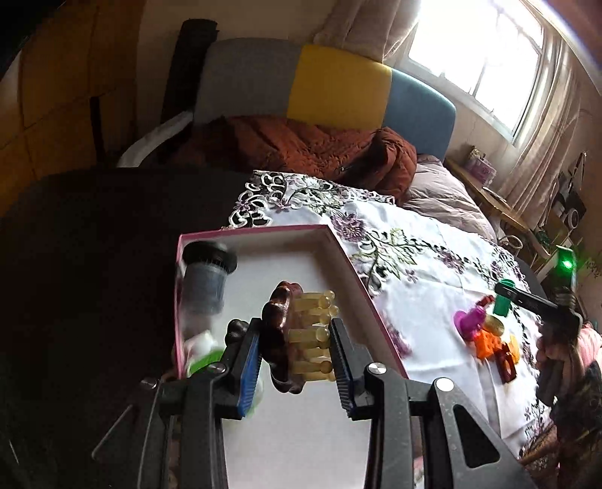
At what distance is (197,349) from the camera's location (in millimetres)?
163

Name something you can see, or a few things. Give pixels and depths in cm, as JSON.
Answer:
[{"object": "pink-rimmed tray", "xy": [263, 231], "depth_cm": 27.5}, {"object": "black lid", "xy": [205, 252], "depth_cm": 20.5}]

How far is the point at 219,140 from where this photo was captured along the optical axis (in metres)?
0.621

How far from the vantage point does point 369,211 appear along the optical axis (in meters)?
0.406

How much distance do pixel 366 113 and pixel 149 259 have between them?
0.887m

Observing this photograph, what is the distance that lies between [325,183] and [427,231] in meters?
0.238

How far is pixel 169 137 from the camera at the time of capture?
2.019 feet

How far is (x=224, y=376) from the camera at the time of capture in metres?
0.071

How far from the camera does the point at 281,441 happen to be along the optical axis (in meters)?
0.151

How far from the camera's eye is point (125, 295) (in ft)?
0.677

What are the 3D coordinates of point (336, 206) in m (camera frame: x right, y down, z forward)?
(0.071, -0.098, 0.396)

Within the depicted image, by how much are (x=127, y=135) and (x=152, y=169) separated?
0.928 m

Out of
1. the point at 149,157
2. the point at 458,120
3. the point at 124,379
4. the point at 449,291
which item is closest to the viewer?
the point at 124,379

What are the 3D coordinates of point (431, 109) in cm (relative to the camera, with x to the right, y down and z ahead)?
(58.9, -66.7, 71.4)

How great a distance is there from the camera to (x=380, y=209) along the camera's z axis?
42.6 centimetres

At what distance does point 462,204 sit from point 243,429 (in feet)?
2.609

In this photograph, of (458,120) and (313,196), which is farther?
(458,120)

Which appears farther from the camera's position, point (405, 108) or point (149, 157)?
point (405, 108)
